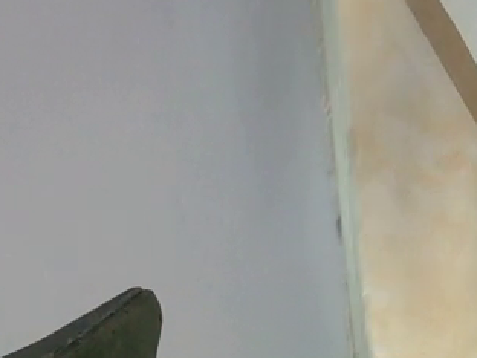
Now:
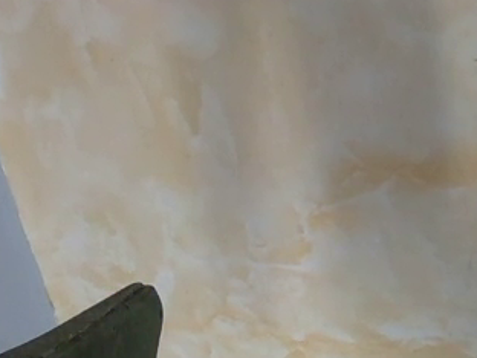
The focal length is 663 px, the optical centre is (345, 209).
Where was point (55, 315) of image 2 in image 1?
[350, 164]
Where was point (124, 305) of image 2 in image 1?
on the gripper
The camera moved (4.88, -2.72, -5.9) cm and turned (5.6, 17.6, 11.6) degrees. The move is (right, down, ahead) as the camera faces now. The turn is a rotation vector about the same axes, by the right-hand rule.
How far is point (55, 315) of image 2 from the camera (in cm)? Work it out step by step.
Match in image 1: (350, 164)
Lens distortion: small
Corrected for the turn = (350, 164) rotated by (-5.6, -17.6, -11.6) degrees = (139, 250)
Disparity in x = 139 - 55 = 84 px
Pixels from centre = 139 - 345 = -206 px
Depth = (focal length × move right - pixels from centre × move ahead) / disparity = (663 × 4.88 - (-206) × (-5.9)) / 84 = (3235.44 - 1215.4) / 84 = 2020.04 / 84 = 24.0 cm
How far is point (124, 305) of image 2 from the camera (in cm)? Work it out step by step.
Match in image 1: it moves with the camera, so can't triangulate
Estimated depth ≈ 12.4 cm
